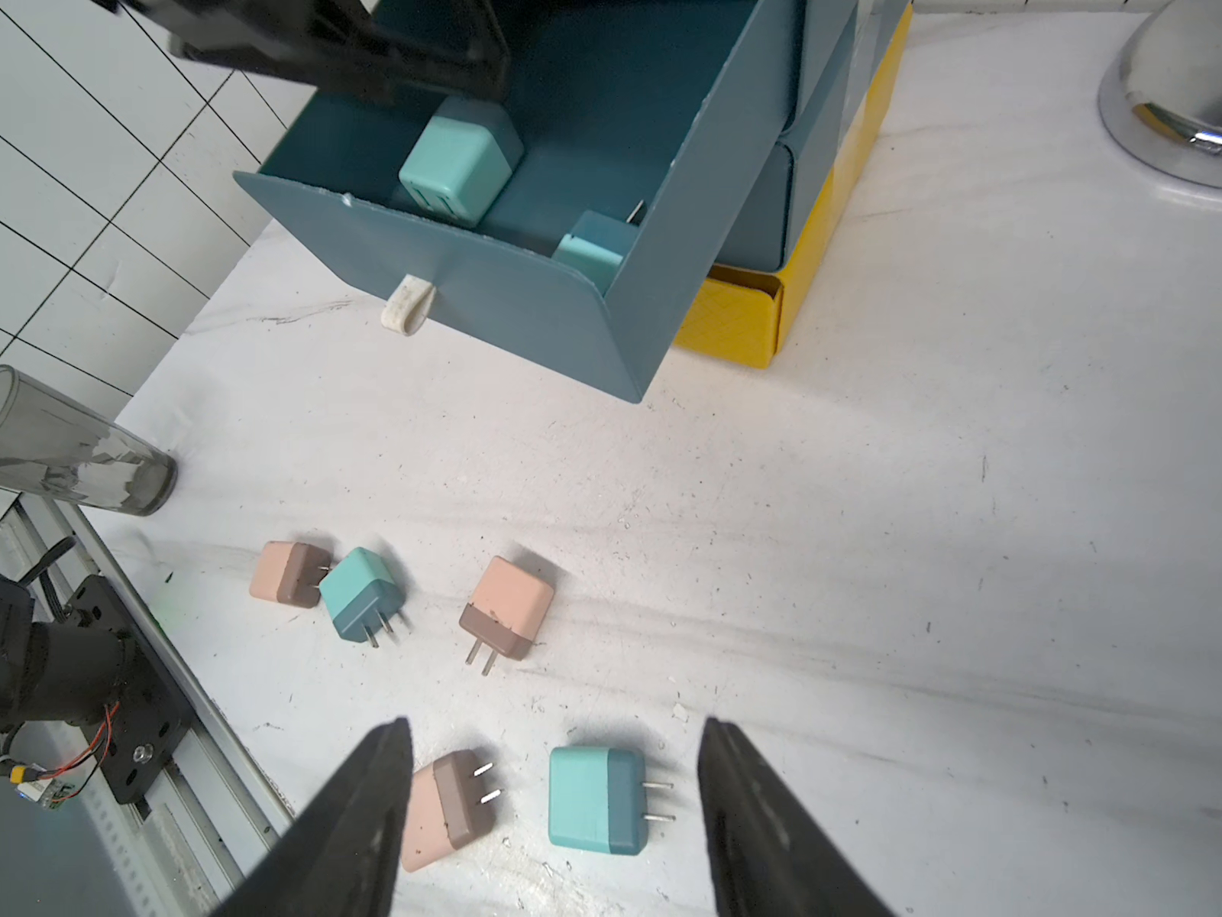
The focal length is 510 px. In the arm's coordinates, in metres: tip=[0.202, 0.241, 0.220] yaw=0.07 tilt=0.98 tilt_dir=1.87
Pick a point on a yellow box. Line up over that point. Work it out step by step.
Yellow box: pixel (748, 303)
Going straight down, the gripper lands at: (684, 751)
Error right in the image ≈ 0.064 m
Error up in the image ≈ 0.207 m
Image right, in the arm's axes = (cos(yaw), sin(yaw)) = (cos(0.07), sin(0.07)) = (0.998, 0.070)
Image up, in the arm's axes = (-sin(yaw), cos(yaw)) = (-0.070, 0.998)
Move = error right × image right + error up × image up = 0.064 × (0.998, 0.070) + 0.207 × (-0.070, 0.998) = (0.049, 0.211) m
New position = tip + move = (0.202, 0.241) + (0.049, 0.211) = (0.251, 0.452) m
Length of the move = √(0.049² + 0.211²) = 0.217 m
Lined up already (within 0.02 m)? 0.217 ≥ 0.02, so no
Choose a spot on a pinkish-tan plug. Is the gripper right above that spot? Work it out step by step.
Pinkish-tan plug: pixel (290, 565)
Going straight down, the gripper lands at: (684, 751)
Error right in the image ≈ -0.266 m
Error up in the image ≈ 0.107 m
Image right, in the arm's axes = (cos(yaw), sin(yaw)) = (cos(0.07), sin(0.07)) = (0.998, 0.070)
Image up, in the arm's axes = (-sin(yaw), cos(yaw)) = (-0.070, 0.998)
Move = error right × image right + error up × image up = -0.266 × (0.998, 0.070) + 0.107 × (-0.070, 0.998) = (-0.273, 0.088) m
New position = tip + move = (0.202, 0.241) + (-0.273, 0.088) = (-0.071, 0.329) m
Length of the move = √((-0.273)² + 0.088²) = 0.287 m
Lined up (within 0.02 m)? 0.287 ≥ 0.02, so no
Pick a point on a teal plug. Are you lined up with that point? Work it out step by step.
Teal plug: pixel (361, 594)
Going straight down, the gripper lands at: (684, 751)
Error right in the image ≈ -0.200 m
Error up in the image ≈ 0.083 m
Image right, in the arm's axes = (cos(yaw), sin(yaw)) = (cos(0.07), sin(0.07)) = (0.998, 0.070)
Image up, in the arm's axes = (-sin(yaw), cos(yaw)) = (-0.070, 0.998)
Move = error right × image right + error up × image up = -0.200 × (0.998, 0.070) + 0.083 × (-0.070, 0.998) = (-0.205, 0.069) m
New position = tip + move = (0.202, 0.241) + (-0.205, 0.069) = (-0.003, 0.310) m
Length of the move = √((-0.205)² + 0.069²) = 0.216 m
Lined up (within 0.02 m)? 0.216 ≥ 0.02, so no
